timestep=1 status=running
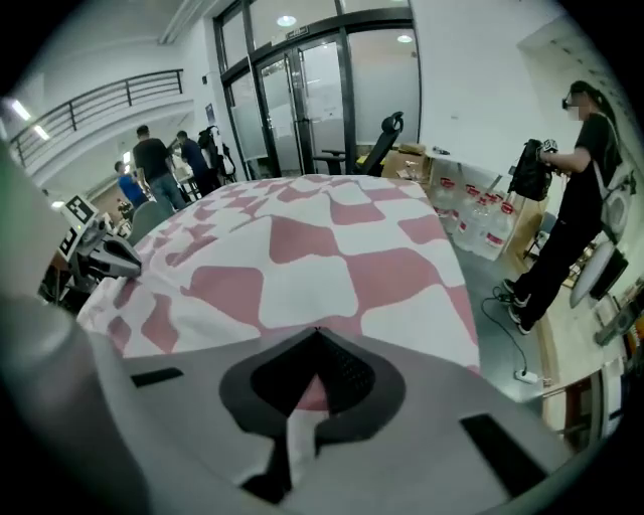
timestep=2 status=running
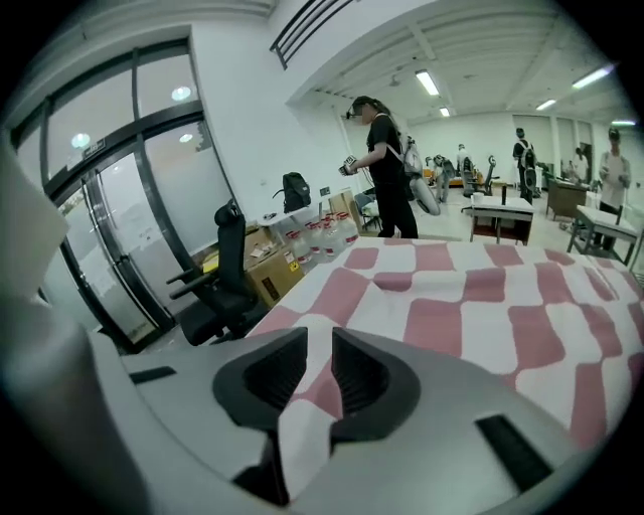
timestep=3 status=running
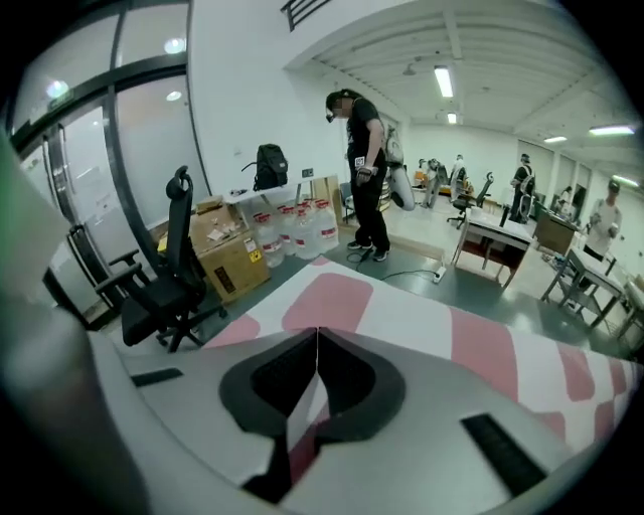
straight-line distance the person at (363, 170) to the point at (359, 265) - 83.8 cm
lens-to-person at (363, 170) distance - 92.1 cm
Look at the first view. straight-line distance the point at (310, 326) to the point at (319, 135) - 285.4 cm
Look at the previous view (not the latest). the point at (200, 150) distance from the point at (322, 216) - 196.7 cm
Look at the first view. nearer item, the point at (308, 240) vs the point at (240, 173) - the point at (308, 240)
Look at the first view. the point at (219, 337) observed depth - 10.7 cm
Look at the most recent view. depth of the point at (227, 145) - 131.3 cm
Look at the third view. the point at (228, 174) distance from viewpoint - 145.3 cm
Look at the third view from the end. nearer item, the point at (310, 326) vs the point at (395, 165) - the point at (310, 326)
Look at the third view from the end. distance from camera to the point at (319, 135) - 213.6 cm
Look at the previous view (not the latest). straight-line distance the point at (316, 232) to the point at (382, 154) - 108.4 cm
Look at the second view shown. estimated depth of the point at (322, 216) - 206.7 cm
